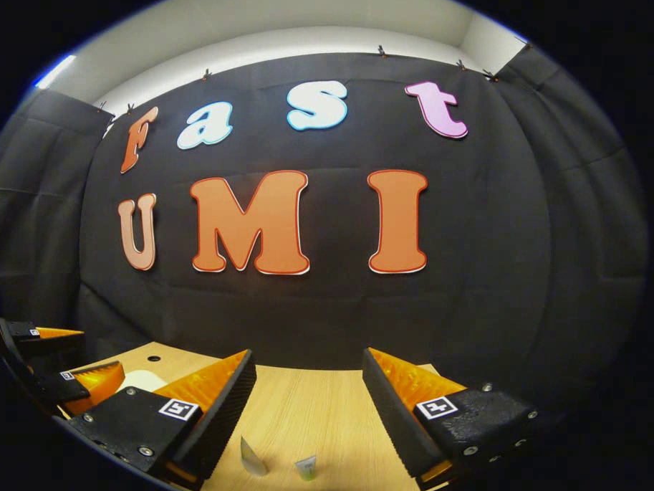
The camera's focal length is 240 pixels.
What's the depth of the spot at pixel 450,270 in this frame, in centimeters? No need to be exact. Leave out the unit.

57

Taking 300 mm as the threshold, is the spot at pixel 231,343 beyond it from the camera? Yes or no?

Yes

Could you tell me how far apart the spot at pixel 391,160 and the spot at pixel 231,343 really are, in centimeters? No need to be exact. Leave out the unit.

79

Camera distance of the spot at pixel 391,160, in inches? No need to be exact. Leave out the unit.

22

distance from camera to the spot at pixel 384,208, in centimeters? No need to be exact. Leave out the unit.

57

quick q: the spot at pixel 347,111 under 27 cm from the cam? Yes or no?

No

